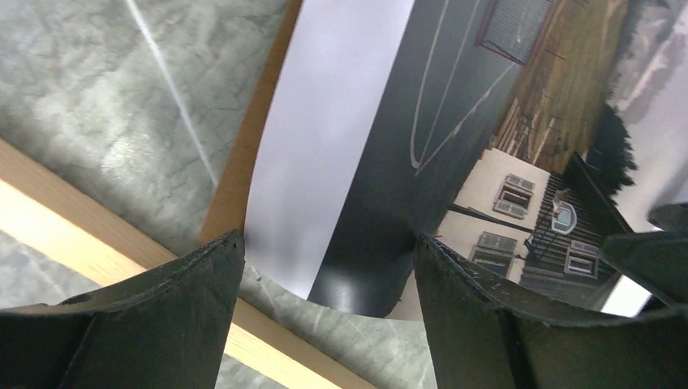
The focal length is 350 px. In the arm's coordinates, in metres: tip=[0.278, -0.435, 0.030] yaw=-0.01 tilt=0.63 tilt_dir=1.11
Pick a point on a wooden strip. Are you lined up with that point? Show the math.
Wooden strip: at (53, 218)
Where the gripper would land if lowered vertically: (328, 237)
Error right in the picture ~ -0.093 m
Error up in the picture ~ 0.021 m
Picture right, in the arm's axes = (cos(yaw), sin(yaw)) = (cos(-0.01), sin(-0.01)) = (1.000, -0.010)
Picture up, in the arm's axes = (-sin(yaw), cos(yaw)) = (0.010, 1.000)
Move = error right * picture right + error up * picture up = -0.093 * (1.000, -0.010) + 0.021 * (0.010, 1.000) = (-0.093, 0.022) m
New position = tip + move = (0.278, -0.435) + (-0.093, 0.022) = (0.185, -0.413) m
Distance to move = sqrt((-0.093)**2 + 0.022**2) = 0.096 m
Lined up (within 0.02 m)? 0.096 >= 0.02, so no
